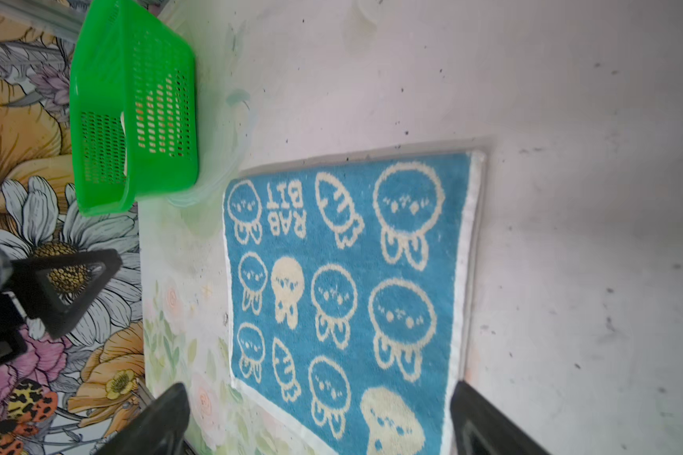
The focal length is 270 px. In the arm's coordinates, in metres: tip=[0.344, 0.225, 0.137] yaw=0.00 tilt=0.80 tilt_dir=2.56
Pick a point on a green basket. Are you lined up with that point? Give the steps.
Green basket: pixel (132, 69)
Where the gripper would land if lowered vertically: (426, 315)
Error right in the image ≈ -0.295 m
Error up in the image ≈ 0.223 m
Image right, in the arm's axes = (cos(yaw), sin(yaw)) = (cos(0.00), sin(0.00)) = (1.000, 0.000)
Image up, in the arm's axes = (-sin(yaw), cos(yaw)) = (0.000, 1.000)
Move = error right · image right + error up · image up = -0.295 · (1.000, 0.000) + 0.223 · (0.000, 1.000) = (-0.295, 0.223) m
Target = tip + move = (0.344, 0.225) + (-0.295, 0.223) = (0.049, 0.448) m
Distance to move = √((-0.295)² + 0.223²) = 0.370 m
Lined up (within 0.02 m)? 0.370 ≥ 0.02, so no
